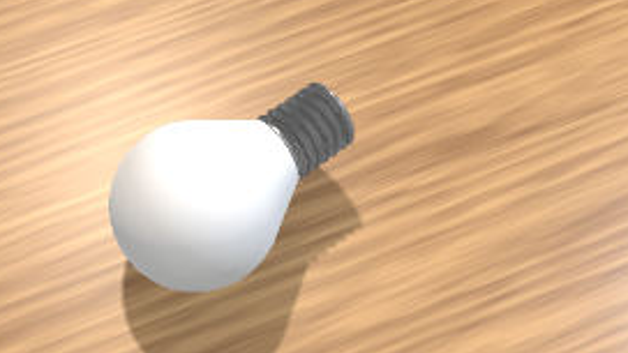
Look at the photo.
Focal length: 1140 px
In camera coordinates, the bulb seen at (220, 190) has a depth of 347 mm.
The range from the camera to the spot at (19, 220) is 397 mm.
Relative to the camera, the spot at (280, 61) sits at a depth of 439 mm.
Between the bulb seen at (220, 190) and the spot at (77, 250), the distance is 73 mm.
